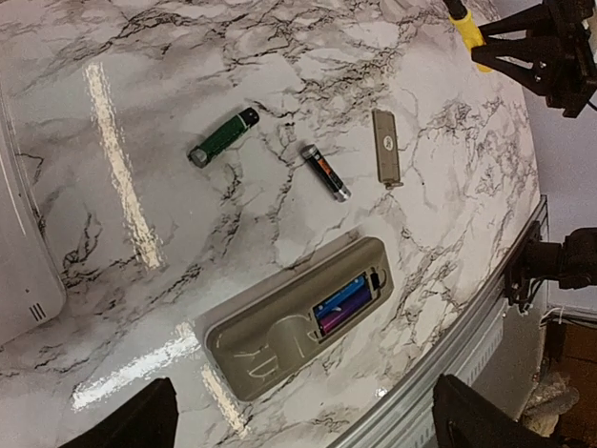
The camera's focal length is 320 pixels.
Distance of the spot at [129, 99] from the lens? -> 13.5 cm
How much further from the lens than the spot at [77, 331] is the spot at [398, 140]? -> 12.4 cm
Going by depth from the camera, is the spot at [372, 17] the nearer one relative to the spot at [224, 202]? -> no
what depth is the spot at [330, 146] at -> 20.6 cm
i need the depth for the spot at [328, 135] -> 20.5 cm
